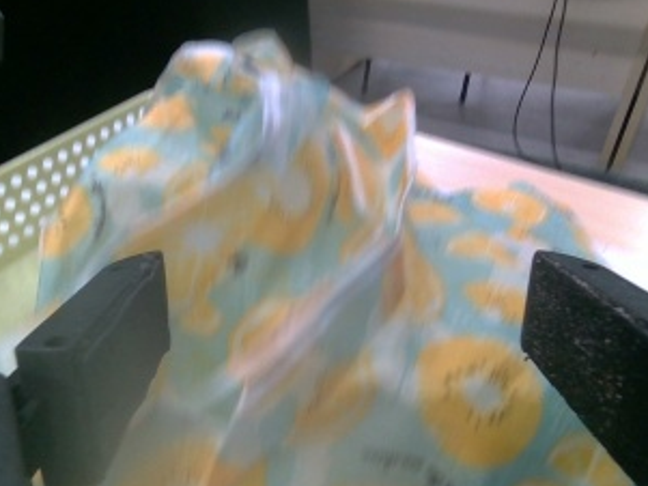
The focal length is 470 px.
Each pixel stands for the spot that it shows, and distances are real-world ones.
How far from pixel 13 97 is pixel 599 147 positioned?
162.3cm

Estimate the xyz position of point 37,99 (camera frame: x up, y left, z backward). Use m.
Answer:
(0.306, 0.611, -0.966)

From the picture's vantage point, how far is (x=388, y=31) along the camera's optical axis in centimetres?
155.6

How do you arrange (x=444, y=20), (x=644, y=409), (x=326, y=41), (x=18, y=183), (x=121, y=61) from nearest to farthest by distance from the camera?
(x=644, y=409) → (x=18, y=183) → (x=121, y=61) → (x=444, y=20) → (x=326, y=41)

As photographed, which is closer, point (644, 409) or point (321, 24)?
point (644, 409)

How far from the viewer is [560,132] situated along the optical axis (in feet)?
5.280

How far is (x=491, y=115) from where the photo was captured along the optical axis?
1739mm

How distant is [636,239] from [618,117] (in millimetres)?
1215

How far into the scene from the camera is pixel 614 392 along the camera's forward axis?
76 mm

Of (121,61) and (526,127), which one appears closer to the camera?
(121,61)

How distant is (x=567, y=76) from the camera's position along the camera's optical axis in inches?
53.10

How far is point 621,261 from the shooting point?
1.128ft

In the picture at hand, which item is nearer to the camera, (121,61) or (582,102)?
(121,61)

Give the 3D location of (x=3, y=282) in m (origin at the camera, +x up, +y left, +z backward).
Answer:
(-0.035, 0.283, -0.397)

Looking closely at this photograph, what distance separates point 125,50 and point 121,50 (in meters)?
0.011

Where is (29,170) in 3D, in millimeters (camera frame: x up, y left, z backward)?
(63, 257, -394)

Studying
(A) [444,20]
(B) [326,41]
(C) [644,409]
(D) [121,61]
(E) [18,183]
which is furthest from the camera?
(B) [326,41]

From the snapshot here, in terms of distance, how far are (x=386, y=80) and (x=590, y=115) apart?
802mm

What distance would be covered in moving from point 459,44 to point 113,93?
1017 millimetres

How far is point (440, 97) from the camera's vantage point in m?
1.881

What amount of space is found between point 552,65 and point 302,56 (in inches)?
28.26

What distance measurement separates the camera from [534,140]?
1593 mm

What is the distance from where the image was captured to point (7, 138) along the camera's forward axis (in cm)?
94.6
